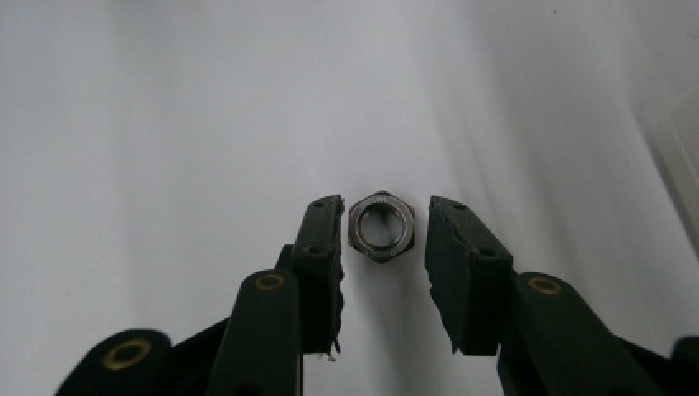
the steel nut at (379, 226) depth (from camera): 0.13 m
the spot at (33, 325) depth (from camera): 0.14 m
the spot at (262, 139) depth (from camera): 0.14 m
